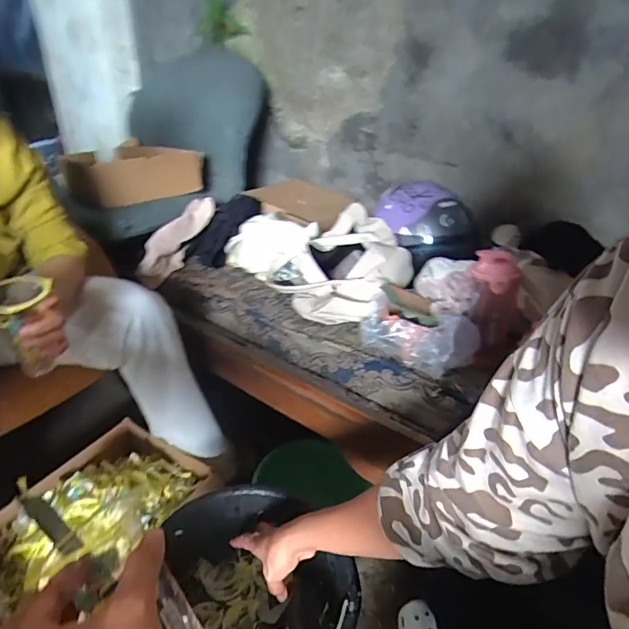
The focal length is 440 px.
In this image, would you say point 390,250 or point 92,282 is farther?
point 390,250

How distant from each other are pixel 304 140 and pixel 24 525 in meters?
1.12

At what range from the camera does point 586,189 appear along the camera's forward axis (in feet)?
2.88

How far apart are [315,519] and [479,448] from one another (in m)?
0.26

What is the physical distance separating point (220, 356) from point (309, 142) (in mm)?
745

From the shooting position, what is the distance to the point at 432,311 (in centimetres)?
78.5

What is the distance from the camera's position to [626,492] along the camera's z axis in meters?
0.24

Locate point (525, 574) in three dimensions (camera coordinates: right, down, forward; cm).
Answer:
(17.1, 21.0, 36.0)

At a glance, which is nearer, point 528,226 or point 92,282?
point 92,282

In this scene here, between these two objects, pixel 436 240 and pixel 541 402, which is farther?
pixel 436 240

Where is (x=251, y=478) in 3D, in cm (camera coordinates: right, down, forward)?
(-12.8, 33.2, 90.1)

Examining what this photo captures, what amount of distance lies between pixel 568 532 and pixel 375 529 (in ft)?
0.70

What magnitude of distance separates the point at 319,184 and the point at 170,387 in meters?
0.76

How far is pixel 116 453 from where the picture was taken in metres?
0.87

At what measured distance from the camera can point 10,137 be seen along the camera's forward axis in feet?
2.16

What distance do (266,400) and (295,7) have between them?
0.99m

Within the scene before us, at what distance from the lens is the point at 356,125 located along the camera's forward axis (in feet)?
3.70

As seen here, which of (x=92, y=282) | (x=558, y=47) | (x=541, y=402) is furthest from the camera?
(x=558, y=47)

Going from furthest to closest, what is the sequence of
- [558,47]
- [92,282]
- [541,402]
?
[558,47] > [92,282] > [541,402]

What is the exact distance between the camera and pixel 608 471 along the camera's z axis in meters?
0.24

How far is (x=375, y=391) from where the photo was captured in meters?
0.73

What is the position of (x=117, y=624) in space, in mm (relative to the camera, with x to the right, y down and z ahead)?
(-94, 148, 212)

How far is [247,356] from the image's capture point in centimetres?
86.1
